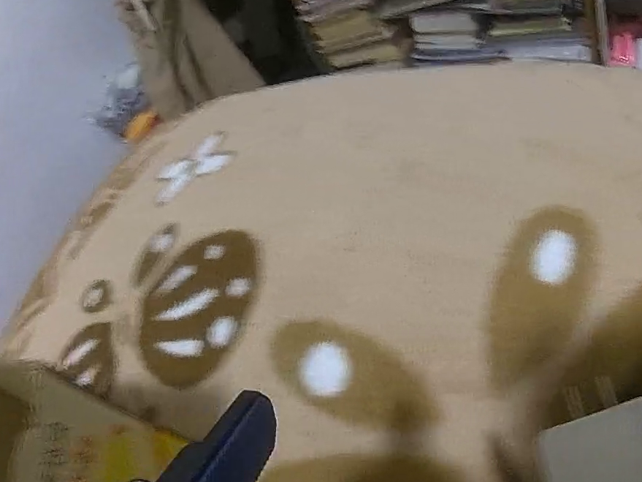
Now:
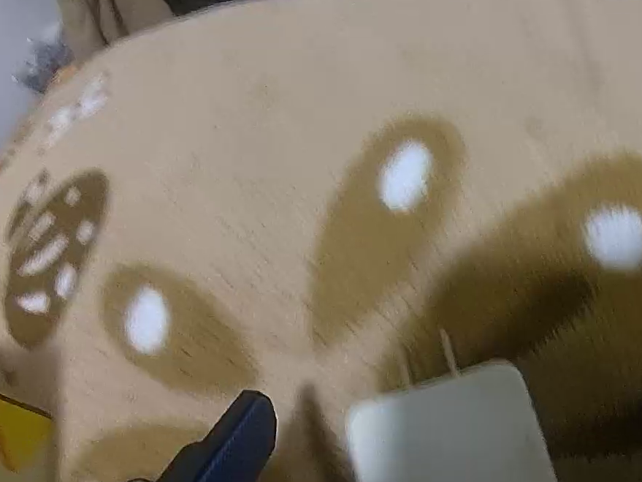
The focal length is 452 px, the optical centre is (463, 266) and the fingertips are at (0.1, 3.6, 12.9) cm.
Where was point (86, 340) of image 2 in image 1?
[254, 383]
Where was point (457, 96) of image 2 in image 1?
[585, 189]
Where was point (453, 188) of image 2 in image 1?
[592, 267]
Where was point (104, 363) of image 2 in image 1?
[277, 404]
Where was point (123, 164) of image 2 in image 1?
[273, 228]
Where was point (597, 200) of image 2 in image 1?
out of view
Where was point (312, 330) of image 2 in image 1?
[487, 378]
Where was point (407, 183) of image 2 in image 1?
[557, 264]
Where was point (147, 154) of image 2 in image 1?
[300, 221]
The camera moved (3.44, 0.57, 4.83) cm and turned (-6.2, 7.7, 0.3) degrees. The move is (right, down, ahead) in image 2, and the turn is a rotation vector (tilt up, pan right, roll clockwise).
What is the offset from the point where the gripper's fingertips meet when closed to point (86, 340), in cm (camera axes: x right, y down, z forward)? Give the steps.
Same point in image 1: (254, 383)
Lens distortion: too large to triangulate
Depth by eye: about 14.5 cm
Right of the camera: about -16.6 cm
Down from the camera: about 3.3 cm
From the fingertips = (right, down, depth) - fingertips = (-16.6, 3.3, 14.5) - (0.1, 3.6, 12.9) = (-16.7, -0.3, 1.6) cm
If I closed now, would that point be between the fingertips? no
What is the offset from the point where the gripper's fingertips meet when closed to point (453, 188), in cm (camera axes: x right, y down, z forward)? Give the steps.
Same point in image 1: (592, 267)
Lens distortion: small
With the camera's turn undone = (592, 267) rotated by (6.2, -7.7, -0.3) degrees = (529, 218)
Shift in x = 529 - 453 = 76 px
Pixels from centre = 529 - 463 = 66 px
Depth = (focal length * move right - pixels from centre * move ahead) / shift = (452 * 3.44 - 66 * 4.83) / 76 = (1554.88 - 318.78) / 76 = 1236.1 / 76 = 16.3 cm
Right of the camera = (x - centre x) * depth / focal length = (453 - 463) * 16.3 / 452 = -0.4 cm
Down from the camera = (y - centre y) * depth / focal length = (188 - 266) * 16.3 / 452 = -2.8 cm
From the fingertips = (right, down, depth) - fingertips = (-0.4, -2.8, 16.3) - (0.1, 3.6, 12.9) = (-0.5, -6.4, 3.4) cm
If I closed now, would that point be between the fingertips? no
